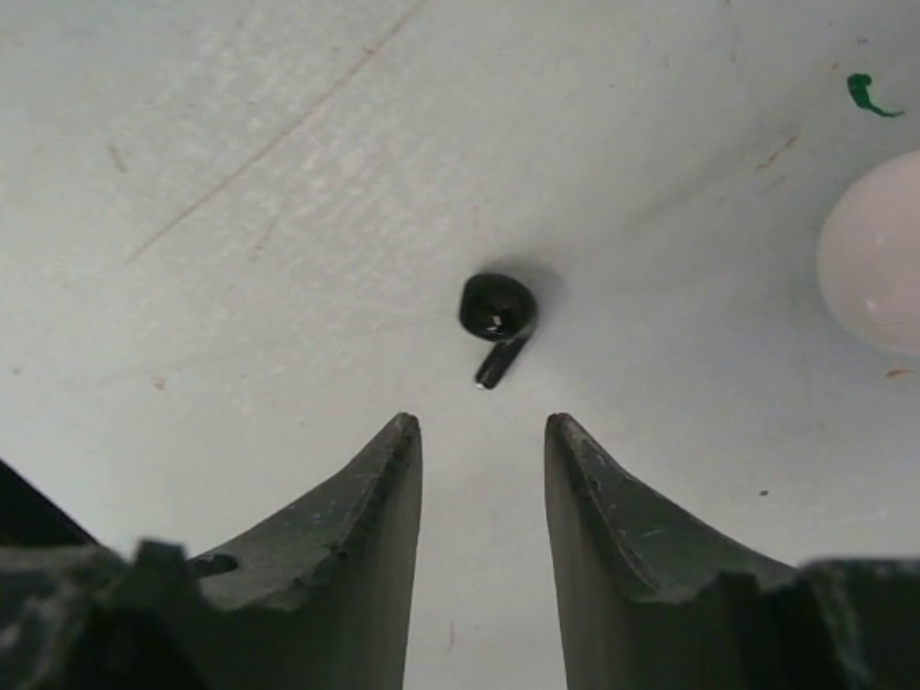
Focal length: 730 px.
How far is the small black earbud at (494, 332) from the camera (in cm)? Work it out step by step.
Actual size ≈ 1.4 cm
Edges: (469, 332), (533, 332)
Size in the image = 533 - 469 = 64 px
Distance = focal length * actual size / size in the image = 730 * 1.4 / 64 = 16.0 cm
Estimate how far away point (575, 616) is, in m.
0.101
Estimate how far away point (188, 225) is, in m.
0.174
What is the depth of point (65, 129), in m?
0.166
